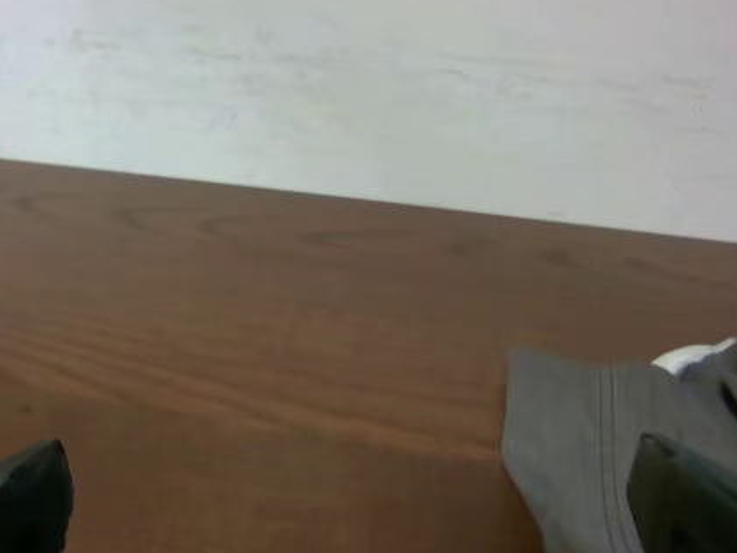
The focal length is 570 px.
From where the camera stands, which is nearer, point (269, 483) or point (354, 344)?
point (269, 483)

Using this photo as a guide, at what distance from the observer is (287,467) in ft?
1.000

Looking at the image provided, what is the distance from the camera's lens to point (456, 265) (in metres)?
0.507

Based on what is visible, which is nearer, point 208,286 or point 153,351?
point 153,351

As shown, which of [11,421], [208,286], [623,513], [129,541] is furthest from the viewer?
[208,286]

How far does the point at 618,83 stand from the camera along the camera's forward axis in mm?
521

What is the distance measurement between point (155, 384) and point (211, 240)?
19.5 centimetres

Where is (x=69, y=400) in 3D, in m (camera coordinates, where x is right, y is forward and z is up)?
(-0.180, 0.334, -0.074)

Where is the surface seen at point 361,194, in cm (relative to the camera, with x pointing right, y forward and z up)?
(-0.8, 61.0, 8.7)

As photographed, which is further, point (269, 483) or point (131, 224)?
point (131, 224)

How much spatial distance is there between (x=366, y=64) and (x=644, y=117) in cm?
26.1

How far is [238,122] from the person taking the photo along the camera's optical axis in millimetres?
592

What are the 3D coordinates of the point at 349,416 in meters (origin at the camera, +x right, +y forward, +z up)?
(-0.012, 0.341, -0.083)

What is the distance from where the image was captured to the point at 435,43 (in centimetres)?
52.6

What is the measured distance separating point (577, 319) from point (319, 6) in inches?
14.17

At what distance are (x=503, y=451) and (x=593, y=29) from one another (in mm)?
381

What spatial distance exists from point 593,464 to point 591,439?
1.9cm

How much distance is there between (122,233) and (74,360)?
18.3 centimetres

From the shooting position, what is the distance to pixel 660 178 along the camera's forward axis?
0.556 meters

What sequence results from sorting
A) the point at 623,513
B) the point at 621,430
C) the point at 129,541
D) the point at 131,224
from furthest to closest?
the point at 131,224 > the point at 621,430 > the point at 623,513 > the point at 129,541

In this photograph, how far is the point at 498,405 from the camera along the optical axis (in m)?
0.358

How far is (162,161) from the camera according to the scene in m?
0.627

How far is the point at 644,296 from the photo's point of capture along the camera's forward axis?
1.578 ft
